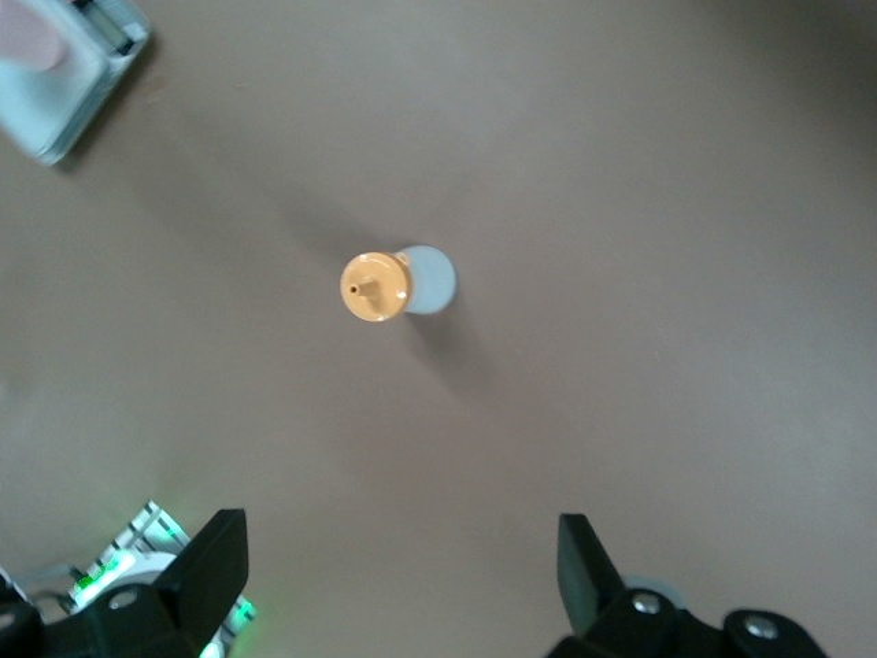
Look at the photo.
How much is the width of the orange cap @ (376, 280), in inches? 2.2 in wide.
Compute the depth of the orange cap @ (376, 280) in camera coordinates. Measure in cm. It's 40.0 cm away.
